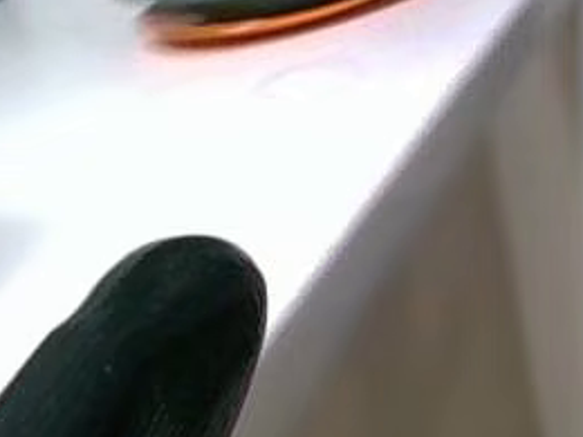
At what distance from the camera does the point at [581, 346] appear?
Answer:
Roughly 0.74 m.
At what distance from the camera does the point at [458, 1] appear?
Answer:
Roughly 0.53 m.
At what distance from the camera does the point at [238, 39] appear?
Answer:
Roughly 0.57 m.
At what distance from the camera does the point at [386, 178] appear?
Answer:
Roughly 0.37 m.
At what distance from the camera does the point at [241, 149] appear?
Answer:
Roughly 0.43 m.
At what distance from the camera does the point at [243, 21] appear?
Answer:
Roughly 0.56 m.
